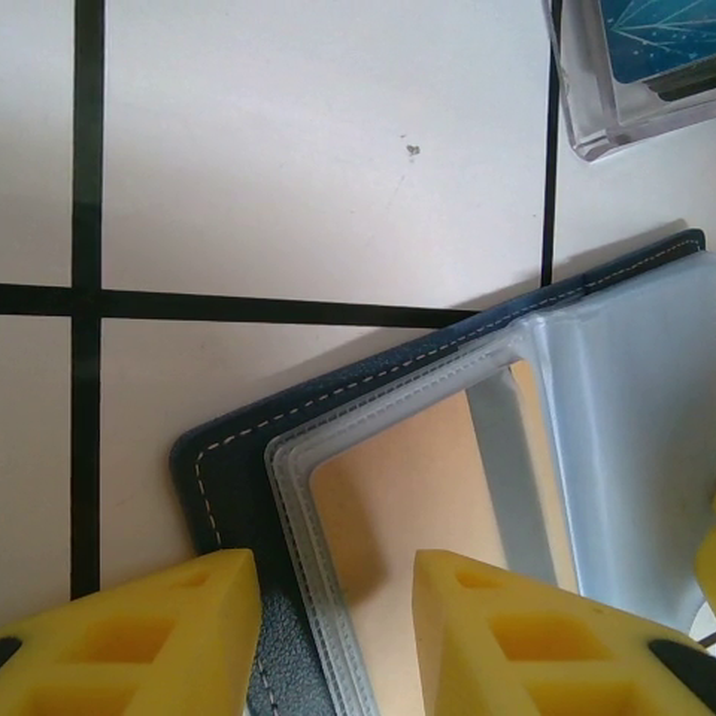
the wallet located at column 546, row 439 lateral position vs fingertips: 4.6 cm to the right
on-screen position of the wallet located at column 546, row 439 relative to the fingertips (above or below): above
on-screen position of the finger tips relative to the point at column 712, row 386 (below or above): below
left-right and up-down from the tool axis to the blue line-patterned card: 6.9 cm to the right; 7.9 cm up
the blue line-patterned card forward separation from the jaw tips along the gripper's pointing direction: 7.3 cm
